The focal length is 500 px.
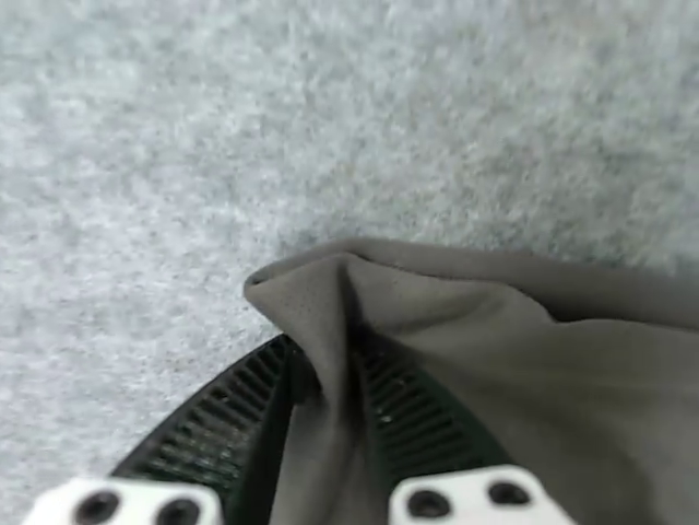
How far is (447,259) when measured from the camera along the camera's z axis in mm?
110

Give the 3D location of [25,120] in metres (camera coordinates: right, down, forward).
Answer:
(-0.064, -0.028, 0.102)

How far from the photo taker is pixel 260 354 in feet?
0.37

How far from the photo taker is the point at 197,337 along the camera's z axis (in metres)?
0.12

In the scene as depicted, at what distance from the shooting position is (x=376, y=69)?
0.10m

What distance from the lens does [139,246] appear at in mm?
113

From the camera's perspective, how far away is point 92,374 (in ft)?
0.42

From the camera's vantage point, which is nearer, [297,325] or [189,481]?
[189,481]

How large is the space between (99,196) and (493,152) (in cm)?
8.5

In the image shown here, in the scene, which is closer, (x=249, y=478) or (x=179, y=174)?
(x=249, y=478)

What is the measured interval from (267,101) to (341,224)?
0.099 ft

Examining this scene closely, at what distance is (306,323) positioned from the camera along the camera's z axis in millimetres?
111

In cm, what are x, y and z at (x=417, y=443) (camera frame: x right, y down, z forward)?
(1.4, 3.3, 8.8)

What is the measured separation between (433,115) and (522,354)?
0.190 feet

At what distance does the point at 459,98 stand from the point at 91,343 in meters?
0.10

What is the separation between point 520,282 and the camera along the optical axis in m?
0.11

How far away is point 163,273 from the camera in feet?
0.38

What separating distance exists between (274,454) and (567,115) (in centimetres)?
9.1

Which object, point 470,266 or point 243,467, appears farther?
point 470,266

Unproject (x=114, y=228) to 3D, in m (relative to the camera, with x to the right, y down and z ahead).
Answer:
(-0.050, -0.007, 0.111)

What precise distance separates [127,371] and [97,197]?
1.79 inches
